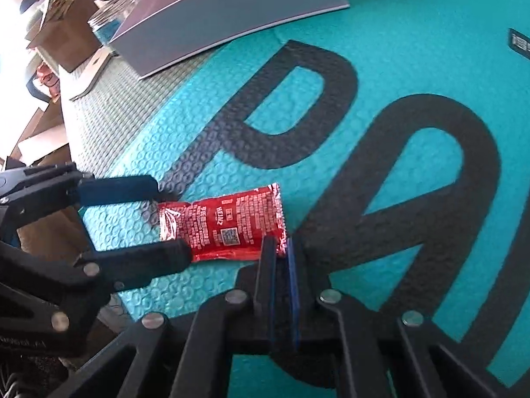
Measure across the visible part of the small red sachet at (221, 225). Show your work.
Actual span: about 3.2 cm
Edges: (217, 197), (227, 258)
Apparent span = sqrt((227 - 217)^2 + (258 - 197)^2) = 62 px
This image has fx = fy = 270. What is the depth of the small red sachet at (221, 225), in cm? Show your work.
Distance = focal length * actual span / apparent span = 270 * 3.2 / 62 = 13.9 cm
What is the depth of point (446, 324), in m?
0.089
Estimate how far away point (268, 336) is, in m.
0.065
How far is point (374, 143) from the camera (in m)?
0.139
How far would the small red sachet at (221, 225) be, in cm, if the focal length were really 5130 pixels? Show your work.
Distance = focal length * actual span / apparent span = 5130 * 3.2 / 62 = 264.8 cm
